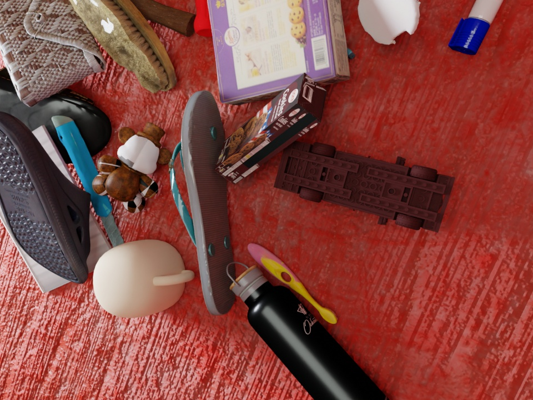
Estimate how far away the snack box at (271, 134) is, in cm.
56.0
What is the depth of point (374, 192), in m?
0.512
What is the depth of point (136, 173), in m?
0.634
